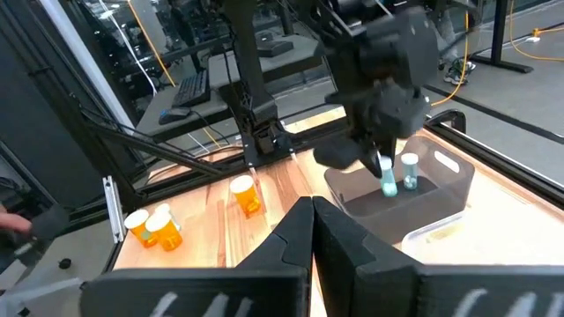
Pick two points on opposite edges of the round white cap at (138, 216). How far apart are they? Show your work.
Real span ≈ 4.8 cm
Edge pixels: (124, 224), (147, 213)
Span in pixels = sqrt((147 - 124)^2 + (224 - 213)^2) = 25 px
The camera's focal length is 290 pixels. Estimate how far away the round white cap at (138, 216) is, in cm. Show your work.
Depth = focal length * real span / span in pixels = 290 * 4.8 / 25 = 55.7 cm
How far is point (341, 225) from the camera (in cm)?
7.8
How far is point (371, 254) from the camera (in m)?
0.062
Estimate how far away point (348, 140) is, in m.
0.393
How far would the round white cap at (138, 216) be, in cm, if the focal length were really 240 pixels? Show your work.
Depth = focal length * real span / span in pixels = 240 * 4.8 / 25 = 46.1 cm
